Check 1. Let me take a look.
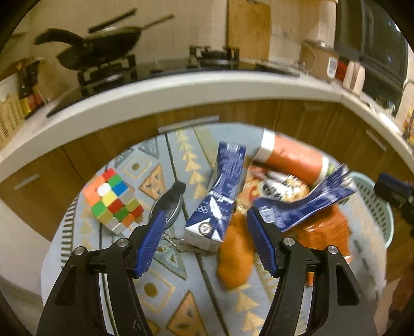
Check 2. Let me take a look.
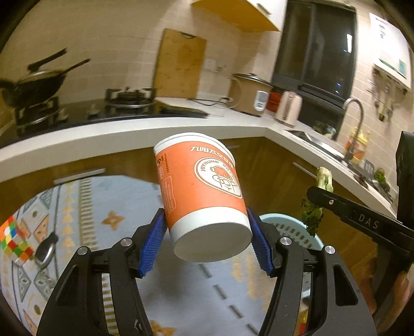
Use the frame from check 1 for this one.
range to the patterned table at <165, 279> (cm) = 15
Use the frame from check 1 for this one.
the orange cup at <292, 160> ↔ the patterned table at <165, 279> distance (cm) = 22
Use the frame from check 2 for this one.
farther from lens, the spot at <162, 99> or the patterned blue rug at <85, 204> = spot at <162, 99>
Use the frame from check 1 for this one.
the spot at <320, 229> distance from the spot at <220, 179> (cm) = 14
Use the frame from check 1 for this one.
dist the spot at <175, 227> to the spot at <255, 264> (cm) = 11
